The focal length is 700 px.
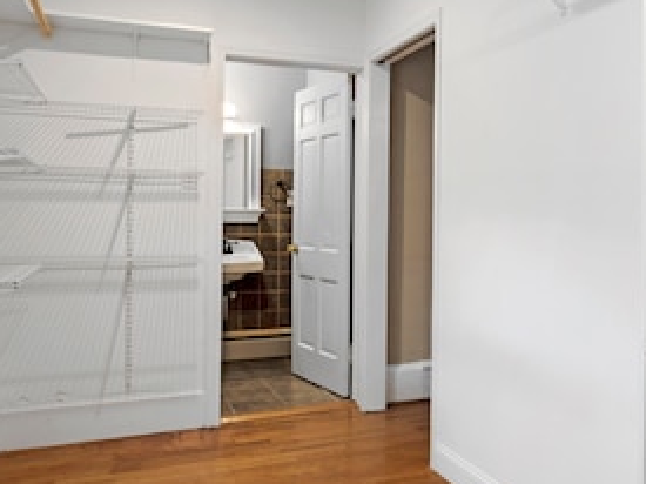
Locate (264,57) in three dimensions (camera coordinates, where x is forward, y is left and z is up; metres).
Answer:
(3.96, 0.30, 1.03)

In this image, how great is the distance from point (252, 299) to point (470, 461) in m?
3.10

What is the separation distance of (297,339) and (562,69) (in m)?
3.22

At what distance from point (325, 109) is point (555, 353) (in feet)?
8.94

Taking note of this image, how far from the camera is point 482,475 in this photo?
2802 mm

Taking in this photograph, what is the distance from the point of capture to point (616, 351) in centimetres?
200

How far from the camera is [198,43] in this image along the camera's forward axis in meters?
3.92

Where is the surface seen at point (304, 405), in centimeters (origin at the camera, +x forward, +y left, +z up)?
(431, 9, -99)

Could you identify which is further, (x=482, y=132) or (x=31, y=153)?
(x=31, y=153)

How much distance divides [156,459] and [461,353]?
1.56 metres

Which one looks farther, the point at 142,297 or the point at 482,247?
the point at 142,297

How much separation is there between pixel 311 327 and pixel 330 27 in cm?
198

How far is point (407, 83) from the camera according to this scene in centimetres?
425

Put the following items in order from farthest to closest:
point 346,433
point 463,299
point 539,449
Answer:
1. point 346,433
2. point 463,299
3. point 539,449

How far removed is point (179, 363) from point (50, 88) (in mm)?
1564

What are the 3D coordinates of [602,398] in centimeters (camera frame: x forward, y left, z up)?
(207, -88, -49)

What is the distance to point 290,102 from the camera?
5.92 m

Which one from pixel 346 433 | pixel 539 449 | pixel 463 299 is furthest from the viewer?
pixel 346 433

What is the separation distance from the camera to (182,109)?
389 centimetres

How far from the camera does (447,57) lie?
310 cm

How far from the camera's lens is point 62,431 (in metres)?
3.83

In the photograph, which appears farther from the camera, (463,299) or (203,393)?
(203,393)

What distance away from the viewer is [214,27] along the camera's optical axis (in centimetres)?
388
